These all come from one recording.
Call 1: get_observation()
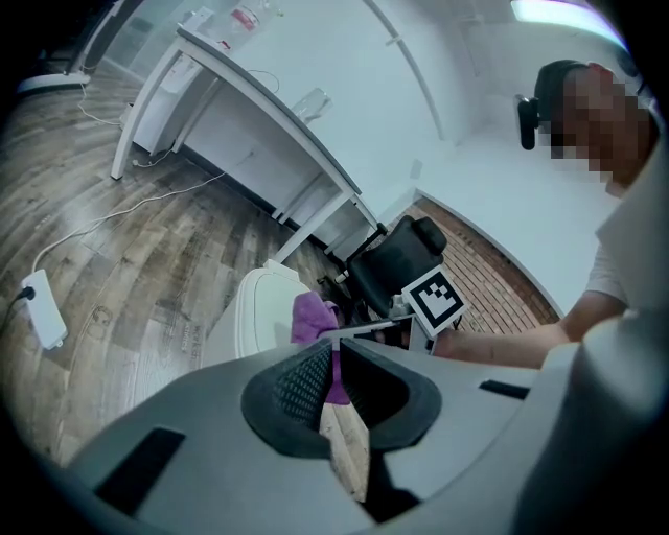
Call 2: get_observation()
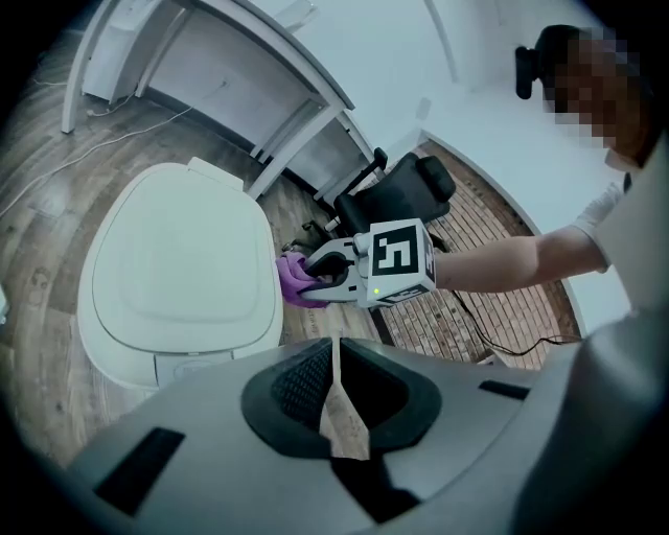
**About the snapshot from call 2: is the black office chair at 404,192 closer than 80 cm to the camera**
no

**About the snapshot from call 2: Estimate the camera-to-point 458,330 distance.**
approximately 88.4 cm

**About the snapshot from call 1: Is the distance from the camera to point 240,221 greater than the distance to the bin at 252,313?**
yes

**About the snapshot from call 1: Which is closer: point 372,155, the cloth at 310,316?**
the cloth at 310,316

